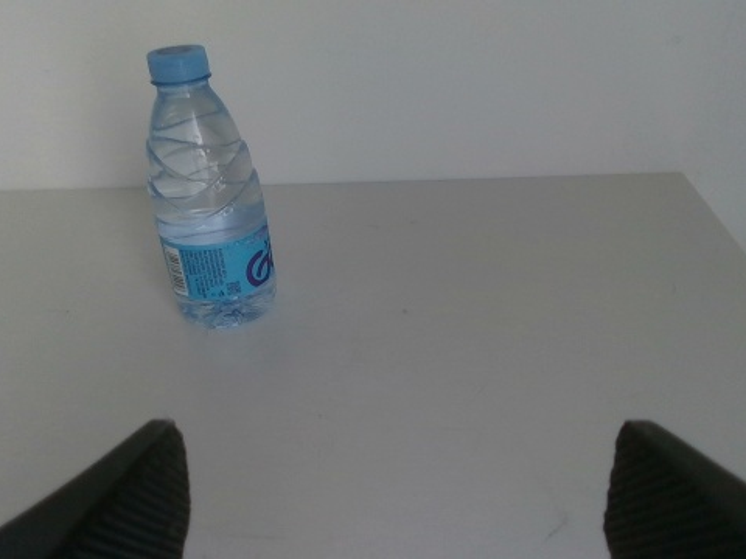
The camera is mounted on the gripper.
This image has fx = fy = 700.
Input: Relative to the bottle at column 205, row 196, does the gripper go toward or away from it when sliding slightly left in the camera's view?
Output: Toward
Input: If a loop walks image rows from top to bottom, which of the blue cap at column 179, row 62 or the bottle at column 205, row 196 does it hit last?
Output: The bottle
